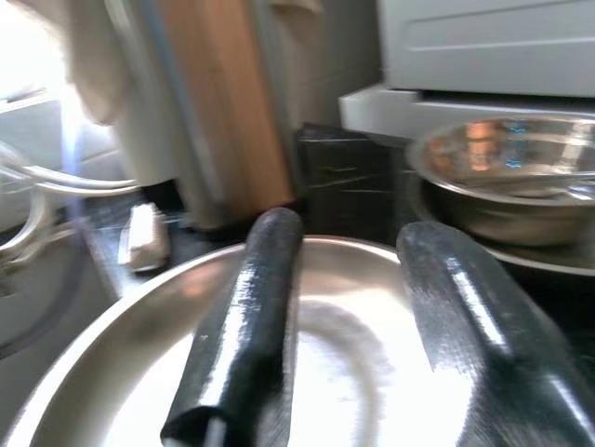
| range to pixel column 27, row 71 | 410 mm |
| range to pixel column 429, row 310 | 76 mm |
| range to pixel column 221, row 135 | 306 mm |
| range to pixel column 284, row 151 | 335 mm |
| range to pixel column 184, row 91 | 286 mm |
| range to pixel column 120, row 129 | 366 mm |
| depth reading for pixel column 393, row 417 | 151 mm |
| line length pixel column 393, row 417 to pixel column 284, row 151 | 238 mm |
